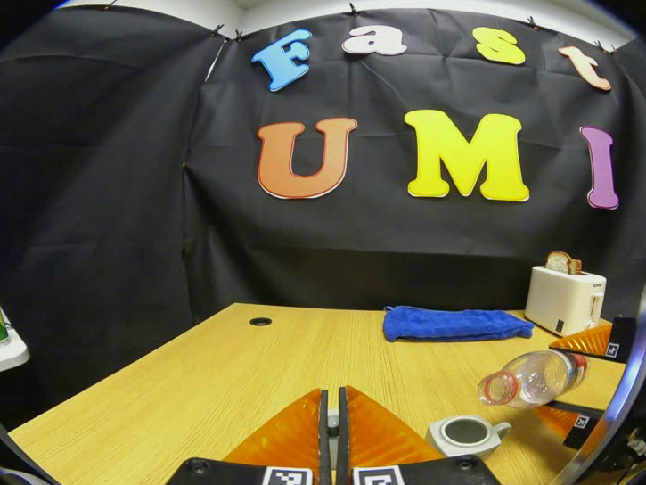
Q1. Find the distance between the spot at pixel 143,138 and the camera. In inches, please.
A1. 26.5 inches

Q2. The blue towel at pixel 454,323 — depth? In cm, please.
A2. 53.8 centimeters

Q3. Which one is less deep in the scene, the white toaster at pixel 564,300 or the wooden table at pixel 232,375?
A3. the wooden table

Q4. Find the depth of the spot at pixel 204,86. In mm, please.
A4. 858 millimeters

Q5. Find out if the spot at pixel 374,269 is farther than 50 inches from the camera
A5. no

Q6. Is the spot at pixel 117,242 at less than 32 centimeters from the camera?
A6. no

